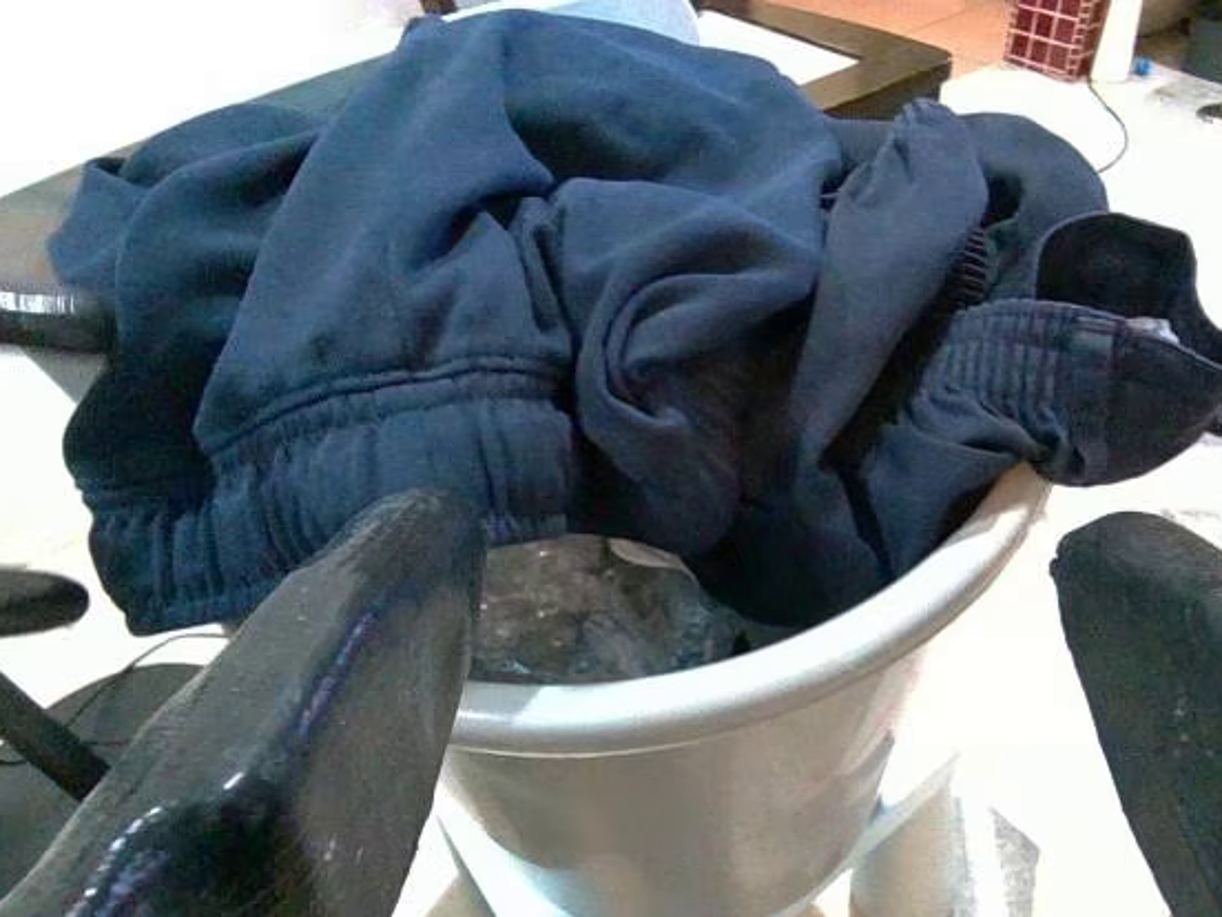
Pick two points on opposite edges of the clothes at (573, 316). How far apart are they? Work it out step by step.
True size ~ 30.0 cm
Opposite edges: (114, 316), (1207, 316)
Apparent size = 1207 - 114 = 1093 px
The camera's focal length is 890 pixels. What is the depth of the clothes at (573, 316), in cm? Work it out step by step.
Depth = focal length * true size / apparent size = 890 * 30.0 / 1093 = 24.4 cm
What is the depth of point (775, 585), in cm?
27.4
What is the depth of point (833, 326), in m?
0.257
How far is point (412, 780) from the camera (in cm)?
8.2
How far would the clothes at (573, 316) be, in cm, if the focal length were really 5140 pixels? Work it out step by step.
Depth = focal length * true size / apparent size = 5140 * 30.0 / 1093 = 141.1 cm
